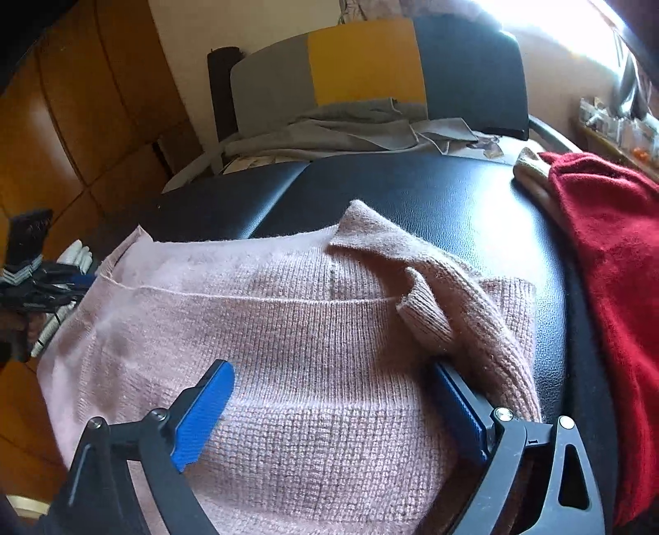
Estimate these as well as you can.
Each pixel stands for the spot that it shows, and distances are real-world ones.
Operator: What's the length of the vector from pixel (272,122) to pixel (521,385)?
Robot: Roughly 100.5 centimetres.
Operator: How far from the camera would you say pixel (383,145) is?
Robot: Around 53.8 centimetres.
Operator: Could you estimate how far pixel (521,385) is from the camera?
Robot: It's about 7.2 centimetres away.
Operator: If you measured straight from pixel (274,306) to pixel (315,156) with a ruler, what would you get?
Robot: The distance is about 56.9 centimetres.
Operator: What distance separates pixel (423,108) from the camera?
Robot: Maybe 59.2 centimetres.
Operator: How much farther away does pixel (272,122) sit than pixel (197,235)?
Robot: Pixel (272,122) is farther by 47.7 centimetres.
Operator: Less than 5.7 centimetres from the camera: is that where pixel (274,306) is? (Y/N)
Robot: N.
